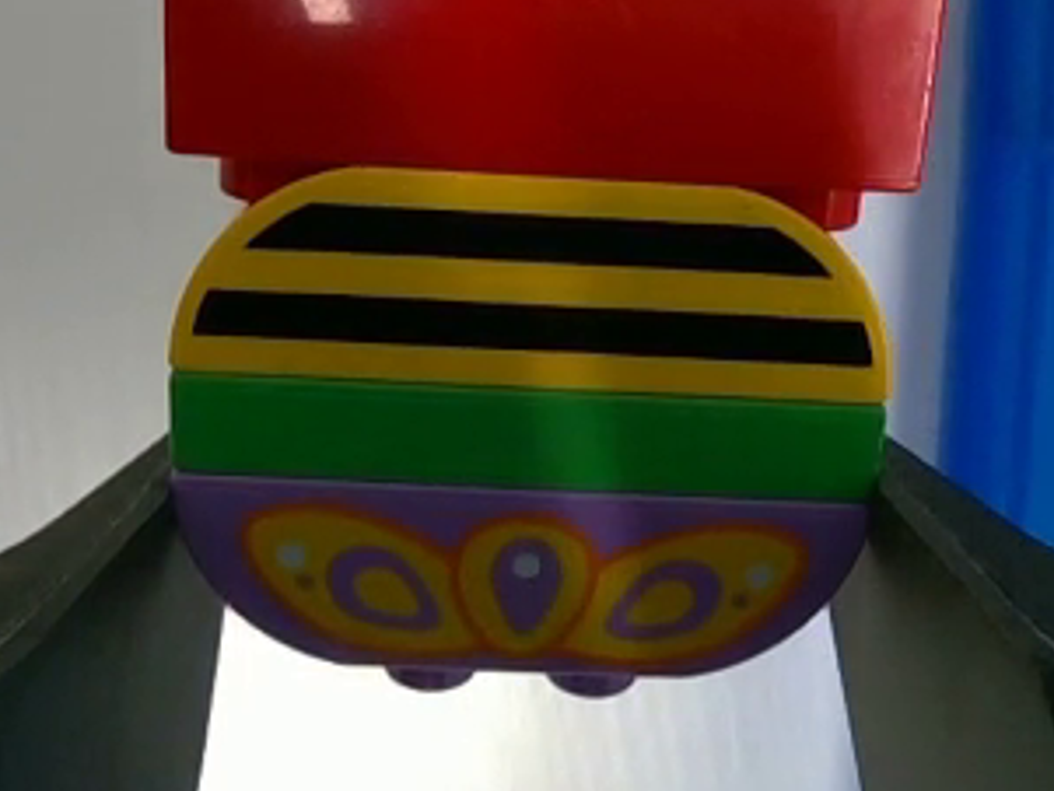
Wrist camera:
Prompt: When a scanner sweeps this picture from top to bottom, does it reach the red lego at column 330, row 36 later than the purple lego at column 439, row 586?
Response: No

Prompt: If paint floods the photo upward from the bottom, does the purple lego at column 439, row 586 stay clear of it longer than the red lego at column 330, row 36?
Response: No

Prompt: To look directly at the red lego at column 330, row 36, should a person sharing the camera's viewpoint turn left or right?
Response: Left

